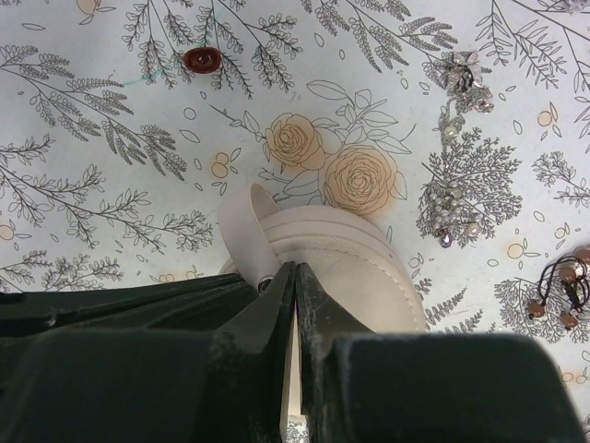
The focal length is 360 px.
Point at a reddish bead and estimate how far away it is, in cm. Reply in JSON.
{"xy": [204, 60], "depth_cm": 17.3}
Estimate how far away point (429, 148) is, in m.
0.189
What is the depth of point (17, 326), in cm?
9.7
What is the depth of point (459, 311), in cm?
21.4
